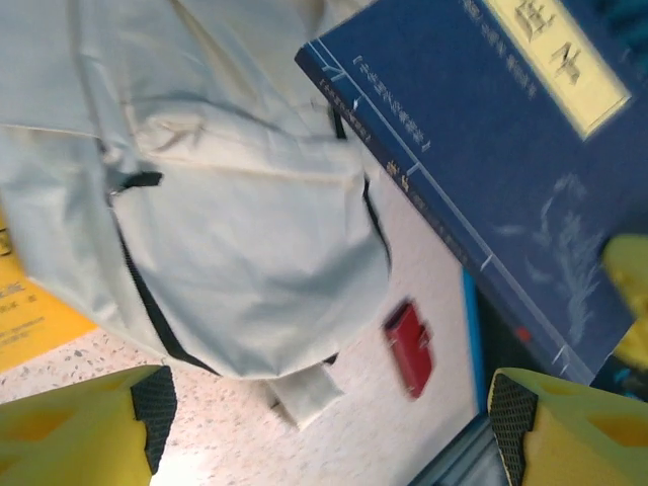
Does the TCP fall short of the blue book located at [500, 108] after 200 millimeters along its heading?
no
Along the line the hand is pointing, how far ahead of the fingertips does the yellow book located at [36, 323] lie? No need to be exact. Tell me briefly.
I'd say 100 millimeters.
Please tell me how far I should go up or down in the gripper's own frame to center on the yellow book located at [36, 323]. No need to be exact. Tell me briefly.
The gripper should go 64 millimeters down.
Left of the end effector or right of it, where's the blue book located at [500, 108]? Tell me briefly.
Right, as far as I can tell.
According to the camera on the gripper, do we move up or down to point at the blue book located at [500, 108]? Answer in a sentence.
Shift up, then it points at the blue book located at [500, 108].
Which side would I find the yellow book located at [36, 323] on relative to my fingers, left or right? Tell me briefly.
Going by the photo, left.
